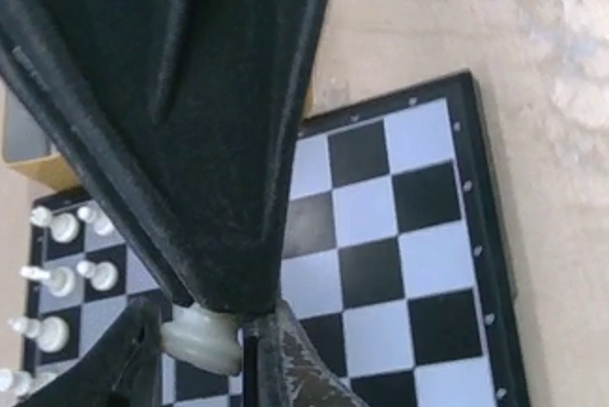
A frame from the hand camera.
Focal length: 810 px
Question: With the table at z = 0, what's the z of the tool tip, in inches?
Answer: 9.6

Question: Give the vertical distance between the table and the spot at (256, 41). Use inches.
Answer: 10.5

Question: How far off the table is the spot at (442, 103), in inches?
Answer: 0.7

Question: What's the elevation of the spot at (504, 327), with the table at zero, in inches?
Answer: 0.7

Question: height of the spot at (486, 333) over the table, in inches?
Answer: 0.7

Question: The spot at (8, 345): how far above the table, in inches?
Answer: 0.0

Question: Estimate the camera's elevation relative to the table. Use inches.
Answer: 14.5

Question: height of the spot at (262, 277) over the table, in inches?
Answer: 10.0

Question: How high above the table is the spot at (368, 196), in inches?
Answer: 0.7

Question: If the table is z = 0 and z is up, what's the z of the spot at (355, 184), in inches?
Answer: 0.7

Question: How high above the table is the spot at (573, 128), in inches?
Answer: 0.0

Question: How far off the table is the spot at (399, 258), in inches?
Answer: 0.7

